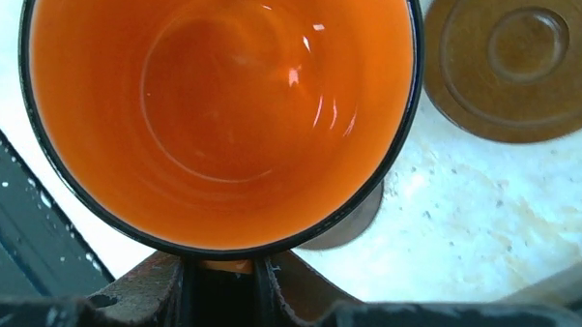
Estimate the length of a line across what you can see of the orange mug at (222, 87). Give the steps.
Physical size ~ 8.5 cm
Endpoints: (34, 87), (408, 87)
Size in the image = 408 - 34 = 374 px
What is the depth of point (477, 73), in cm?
23.3
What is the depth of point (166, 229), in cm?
10.0
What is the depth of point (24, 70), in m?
0.091
